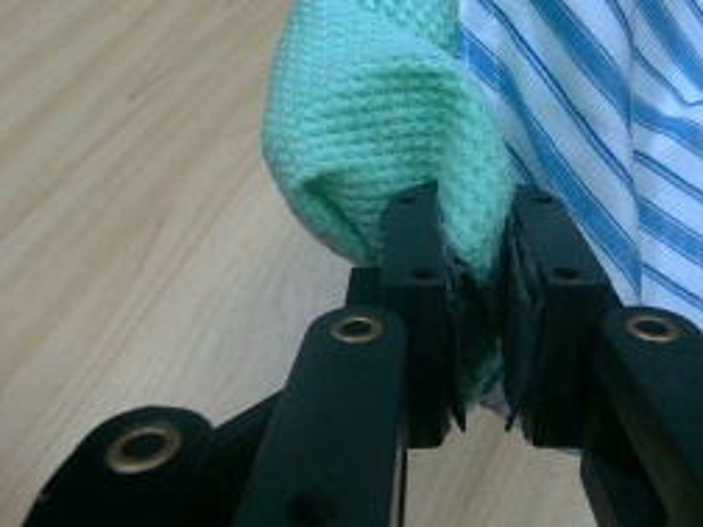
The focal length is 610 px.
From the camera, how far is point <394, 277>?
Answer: Point <394, 277> sits 7.5 cm from the camera.
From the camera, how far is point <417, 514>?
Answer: Point <417, 514> sits 20.0 cm from the camera.
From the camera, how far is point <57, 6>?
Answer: Point <57, 6> sits 36.3 cm from the camera.
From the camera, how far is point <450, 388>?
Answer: Point <450, 388> sits 8.3 cm from the camera.
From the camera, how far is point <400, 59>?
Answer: Point <400, 59> sits 8.8 cm from the camera.
